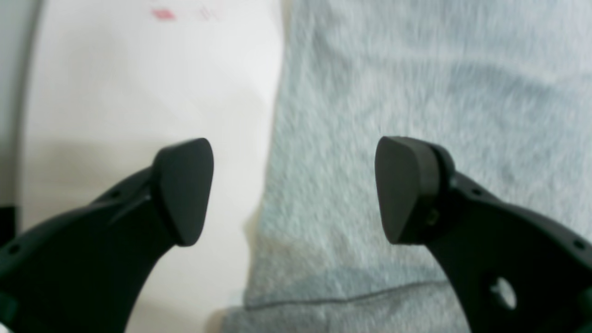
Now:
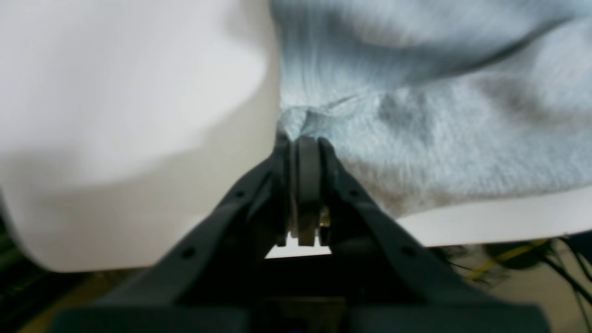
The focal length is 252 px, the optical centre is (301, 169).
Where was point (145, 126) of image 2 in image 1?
[188, 285]
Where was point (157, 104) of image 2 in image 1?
[203, 274]
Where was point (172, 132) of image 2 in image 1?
[207, 295]
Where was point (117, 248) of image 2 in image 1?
out of view
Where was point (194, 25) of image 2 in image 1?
[246, 235]
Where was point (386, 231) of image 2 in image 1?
on the gripper
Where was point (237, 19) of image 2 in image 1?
[274, 240]
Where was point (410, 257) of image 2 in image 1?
on the gripper
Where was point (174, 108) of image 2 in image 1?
[214, 280]
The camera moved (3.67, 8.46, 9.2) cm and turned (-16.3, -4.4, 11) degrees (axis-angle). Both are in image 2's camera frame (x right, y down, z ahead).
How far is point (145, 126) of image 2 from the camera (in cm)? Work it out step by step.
Same point in image 1: (188, 285)
Lens distortion: small
Corrected for the turn = (188, 285) rotated by (16.3, 4.4, -11) degrees = (234, 220)
Shift in y = 220 - 126 = 94 px
Pixels from centre = 220 - 169 = 51 px
Depth = (focal length × move down - pixels from centre × move ahead) / shift = (252 × 8.46 - 51 × 9.2) / 94 = (2131.92 - 469.2) / 94 = 1662.72 / 94 = 17.7 cm
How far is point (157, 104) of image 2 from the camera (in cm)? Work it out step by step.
Same point in image 1: (203, 274)
Lens distortion: small
Corrected for the turn = (203, 274) rotated by (16.3, 4.4, -11) degrees = (244, 209)
Shift in y = 209 - 104 = 105 px
Pixels from centre = 209 - 169 = 40 px
Depth = (focal length × move down - pixels from centre × move ahead) / shift = (252 × 8.46 - 40 × 9.2) / 105 = (2131.92 - 368) / 105 = 1763.92 / 105 = 16.8 cm
